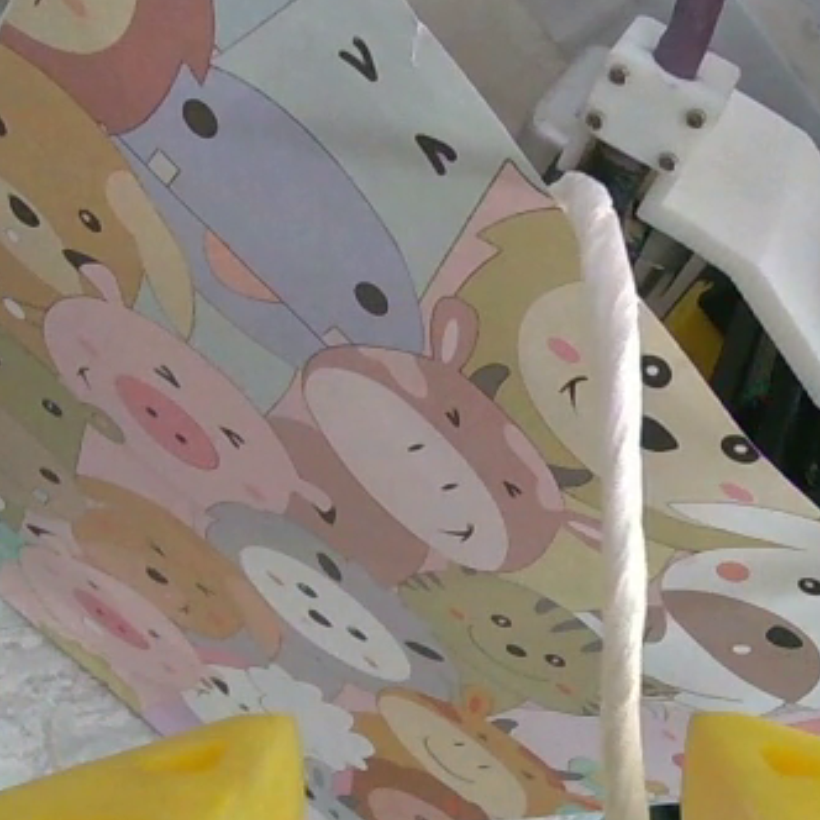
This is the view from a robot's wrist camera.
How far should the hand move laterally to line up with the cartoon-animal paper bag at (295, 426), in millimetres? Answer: Left: 38mm.
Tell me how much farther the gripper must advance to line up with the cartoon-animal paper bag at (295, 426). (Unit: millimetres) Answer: 98mm.
